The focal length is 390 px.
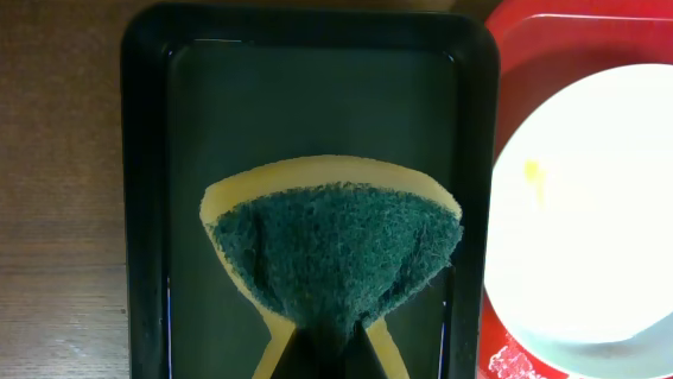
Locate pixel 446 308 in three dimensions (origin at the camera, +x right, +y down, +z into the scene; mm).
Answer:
(69, 74, 240)

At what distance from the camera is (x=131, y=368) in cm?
19.8

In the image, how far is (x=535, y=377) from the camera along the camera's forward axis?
0.826 feet

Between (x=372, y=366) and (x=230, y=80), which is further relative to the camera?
(x=230, y=80)

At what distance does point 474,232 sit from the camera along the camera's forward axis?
0.214 m

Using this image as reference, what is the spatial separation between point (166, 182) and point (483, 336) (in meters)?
0.222

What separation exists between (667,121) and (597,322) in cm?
13.2

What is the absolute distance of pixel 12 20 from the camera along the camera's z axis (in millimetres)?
226

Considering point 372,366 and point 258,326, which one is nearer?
point 372,366

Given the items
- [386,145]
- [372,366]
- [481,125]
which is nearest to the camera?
[372,366]

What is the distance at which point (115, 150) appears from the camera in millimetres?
233

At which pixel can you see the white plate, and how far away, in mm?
[598, 209], 242 mm

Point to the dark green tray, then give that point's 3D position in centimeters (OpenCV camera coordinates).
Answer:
[143,197], at (-10.4, 0.4, 20.6)

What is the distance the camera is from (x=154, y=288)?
0.722 feet

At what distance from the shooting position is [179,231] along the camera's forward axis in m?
0.233

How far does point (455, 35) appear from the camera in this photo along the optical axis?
20.8cm

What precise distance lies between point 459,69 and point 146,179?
0.618 ft

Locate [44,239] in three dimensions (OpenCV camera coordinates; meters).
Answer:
(-0.182, 0.031, 0.235)

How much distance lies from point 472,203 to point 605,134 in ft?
0.327
